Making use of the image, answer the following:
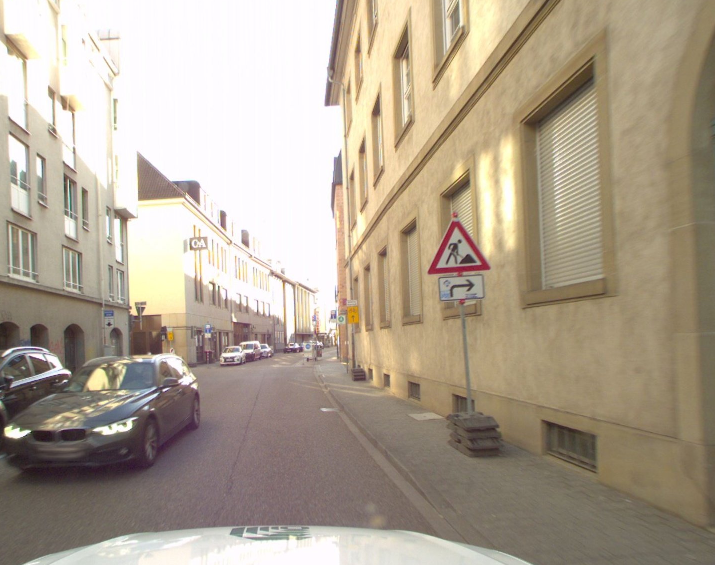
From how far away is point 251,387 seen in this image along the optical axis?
658 inches

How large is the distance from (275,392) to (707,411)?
12424 millimetres

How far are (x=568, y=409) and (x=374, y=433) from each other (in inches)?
123

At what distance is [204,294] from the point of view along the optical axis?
39.0 meters

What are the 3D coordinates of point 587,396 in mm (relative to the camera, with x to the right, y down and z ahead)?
(2208, 1151, 5259)

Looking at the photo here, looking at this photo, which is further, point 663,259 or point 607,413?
point 607,413

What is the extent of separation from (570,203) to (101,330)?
1817cm

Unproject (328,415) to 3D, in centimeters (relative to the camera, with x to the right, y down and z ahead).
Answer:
(-70, 287, 1041)

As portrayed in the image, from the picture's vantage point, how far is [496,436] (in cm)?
706

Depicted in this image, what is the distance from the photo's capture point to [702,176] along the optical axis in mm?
4247

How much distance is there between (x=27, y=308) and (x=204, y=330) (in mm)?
19978

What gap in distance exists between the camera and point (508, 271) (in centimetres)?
689

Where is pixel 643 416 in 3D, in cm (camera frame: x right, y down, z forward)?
(233, 114, 452)

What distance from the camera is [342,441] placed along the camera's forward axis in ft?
24.8

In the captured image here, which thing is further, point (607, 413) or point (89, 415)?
point (89, 415)

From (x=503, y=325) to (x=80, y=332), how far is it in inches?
623

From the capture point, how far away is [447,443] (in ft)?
22.1

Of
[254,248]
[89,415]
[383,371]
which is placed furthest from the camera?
[254,248]

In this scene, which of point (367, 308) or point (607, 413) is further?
point (367, 308)

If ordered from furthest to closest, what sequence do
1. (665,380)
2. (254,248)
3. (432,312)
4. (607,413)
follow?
(254,248) > (432,312) > (607,413) > (665,380)

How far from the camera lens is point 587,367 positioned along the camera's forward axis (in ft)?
17.2

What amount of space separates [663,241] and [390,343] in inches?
372

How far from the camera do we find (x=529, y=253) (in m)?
6.46
